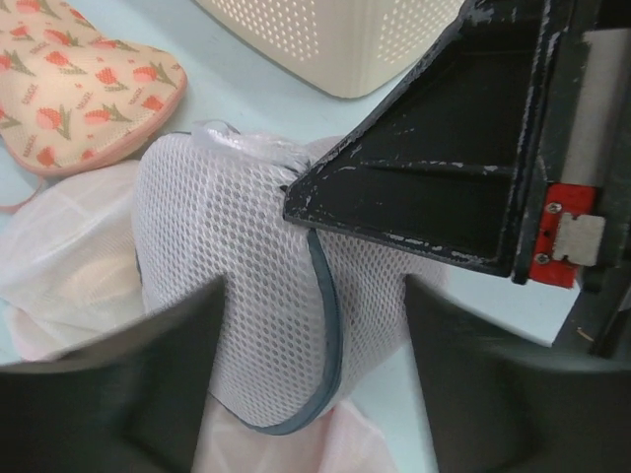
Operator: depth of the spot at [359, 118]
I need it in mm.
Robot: Looks like 400 mm.
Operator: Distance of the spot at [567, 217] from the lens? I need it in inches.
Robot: Roughly 2.9 in.
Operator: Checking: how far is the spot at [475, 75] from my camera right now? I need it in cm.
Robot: 9.8 cm, roughly.
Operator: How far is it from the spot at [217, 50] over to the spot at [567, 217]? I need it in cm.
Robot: Best guess: 45.9 cm.
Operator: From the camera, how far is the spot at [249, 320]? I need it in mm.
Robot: It's 153 mm away.
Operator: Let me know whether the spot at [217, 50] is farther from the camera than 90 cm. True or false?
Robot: False
